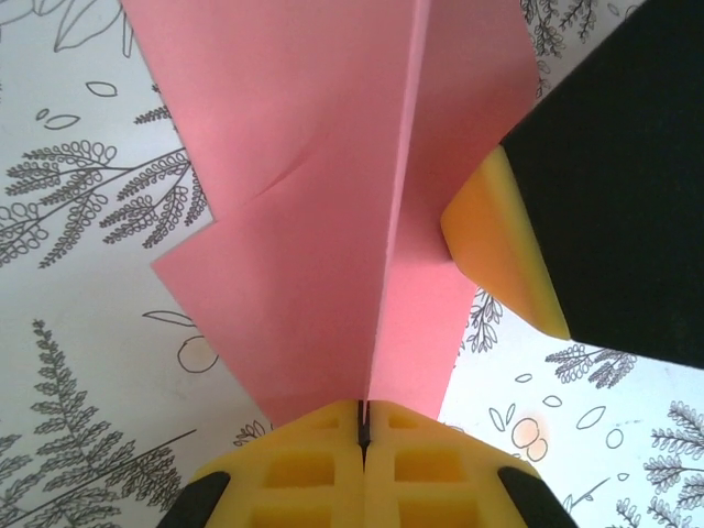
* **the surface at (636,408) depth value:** 0.129 m.
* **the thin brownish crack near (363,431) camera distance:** No thin brownish crack visible.
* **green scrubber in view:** NO.
